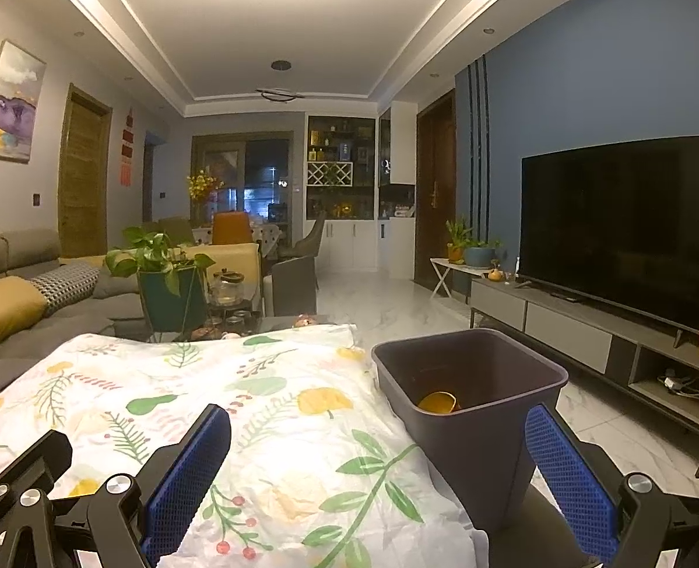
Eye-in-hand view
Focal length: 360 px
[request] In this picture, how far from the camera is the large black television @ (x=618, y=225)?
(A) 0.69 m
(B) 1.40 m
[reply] B
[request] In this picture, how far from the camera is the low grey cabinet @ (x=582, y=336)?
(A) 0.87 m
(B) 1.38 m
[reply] B
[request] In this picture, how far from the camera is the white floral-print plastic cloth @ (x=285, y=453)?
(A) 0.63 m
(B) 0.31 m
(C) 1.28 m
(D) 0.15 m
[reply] B
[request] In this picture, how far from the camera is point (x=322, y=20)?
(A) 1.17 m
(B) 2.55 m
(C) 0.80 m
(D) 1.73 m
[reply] B
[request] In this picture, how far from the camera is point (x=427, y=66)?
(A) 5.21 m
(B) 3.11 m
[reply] B
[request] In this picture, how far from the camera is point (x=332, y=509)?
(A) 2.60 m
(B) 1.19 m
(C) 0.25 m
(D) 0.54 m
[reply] C
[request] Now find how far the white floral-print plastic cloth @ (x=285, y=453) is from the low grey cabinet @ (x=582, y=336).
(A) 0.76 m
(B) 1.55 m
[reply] B
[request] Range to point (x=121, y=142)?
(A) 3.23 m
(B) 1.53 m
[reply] A
